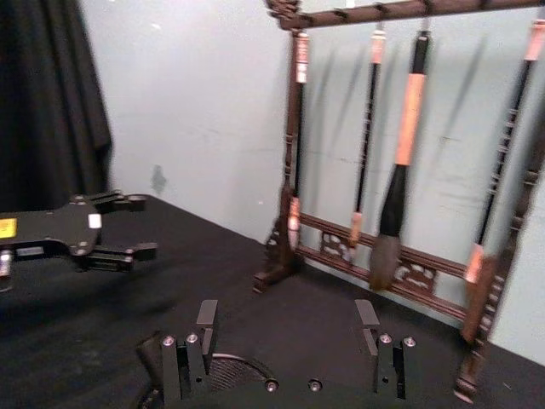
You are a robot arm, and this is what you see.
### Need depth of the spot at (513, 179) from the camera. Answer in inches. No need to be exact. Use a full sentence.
The camera is separated from the spot at (513, 179) by 13 inches.

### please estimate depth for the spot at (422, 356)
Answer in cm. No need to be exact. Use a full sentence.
From the lens, the spot at (422, 356) is about 35 centimetres away.

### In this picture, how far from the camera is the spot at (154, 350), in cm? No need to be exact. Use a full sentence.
The estimated depth of the spot at (154, 350) from the camera is 19 centimetres.

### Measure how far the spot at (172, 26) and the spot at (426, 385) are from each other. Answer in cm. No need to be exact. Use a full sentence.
The distance from the spot at (172, 26) to the spot at (426, 385) is 68 centimetres.

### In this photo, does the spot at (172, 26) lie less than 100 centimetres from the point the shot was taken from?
yes

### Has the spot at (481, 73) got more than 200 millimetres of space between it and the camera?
yes

